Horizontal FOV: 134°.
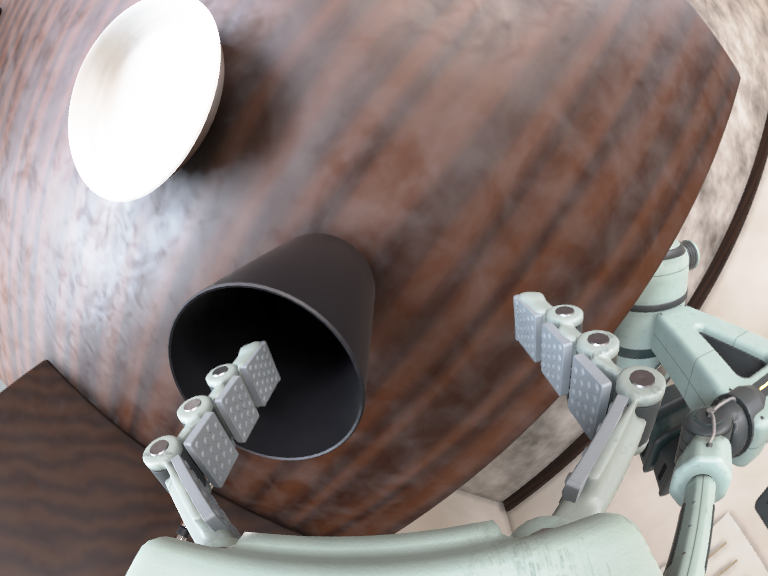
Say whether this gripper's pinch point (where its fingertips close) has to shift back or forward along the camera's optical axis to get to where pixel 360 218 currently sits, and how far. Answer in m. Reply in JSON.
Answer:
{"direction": "forward", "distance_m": 0.103}

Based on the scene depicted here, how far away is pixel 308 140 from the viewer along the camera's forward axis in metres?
0.232

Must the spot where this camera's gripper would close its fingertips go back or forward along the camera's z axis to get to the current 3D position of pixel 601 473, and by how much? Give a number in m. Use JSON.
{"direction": "back", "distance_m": 0.100}

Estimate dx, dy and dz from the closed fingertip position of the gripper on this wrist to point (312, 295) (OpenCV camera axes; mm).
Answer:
(-32, -21, -14)

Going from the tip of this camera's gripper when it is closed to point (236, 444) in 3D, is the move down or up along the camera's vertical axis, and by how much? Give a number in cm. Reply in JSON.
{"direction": "down", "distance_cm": 6.1}

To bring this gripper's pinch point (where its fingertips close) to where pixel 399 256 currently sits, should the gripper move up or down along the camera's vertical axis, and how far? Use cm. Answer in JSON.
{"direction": "up", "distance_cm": 4.9}

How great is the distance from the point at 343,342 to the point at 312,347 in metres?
0.147

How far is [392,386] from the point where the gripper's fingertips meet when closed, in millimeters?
167

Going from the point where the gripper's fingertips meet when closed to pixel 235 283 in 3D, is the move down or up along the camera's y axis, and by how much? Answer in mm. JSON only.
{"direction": "up", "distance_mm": 26}

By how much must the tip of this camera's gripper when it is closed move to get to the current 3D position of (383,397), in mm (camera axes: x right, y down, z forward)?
(-3, 81, 157)

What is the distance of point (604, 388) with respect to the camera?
7.1 cm

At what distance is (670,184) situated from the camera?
0.225 m

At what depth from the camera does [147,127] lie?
8.60 inches

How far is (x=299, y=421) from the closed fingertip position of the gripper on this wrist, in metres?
0.084

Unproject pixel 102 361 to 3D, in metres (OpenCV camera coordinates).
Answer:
(-0.371, 0.097, 0.313)

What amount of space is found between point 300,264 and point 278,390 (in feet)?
0.319

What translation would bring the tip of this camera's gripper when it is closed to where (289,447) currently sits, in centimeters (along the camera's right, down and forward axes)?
(-5.5, 6.3, 1.3)

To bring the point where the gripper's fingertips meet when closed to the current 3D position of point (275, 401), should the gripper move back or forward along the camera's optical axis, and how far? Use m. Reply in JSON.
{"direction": "forward", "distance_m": 0.047}

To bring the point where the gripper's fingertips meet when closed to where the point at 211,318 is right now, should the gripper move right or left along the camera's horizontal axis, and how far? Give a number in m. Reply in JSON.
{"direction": "left", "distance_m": 0.104}

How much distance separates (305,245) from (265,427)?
114 mm
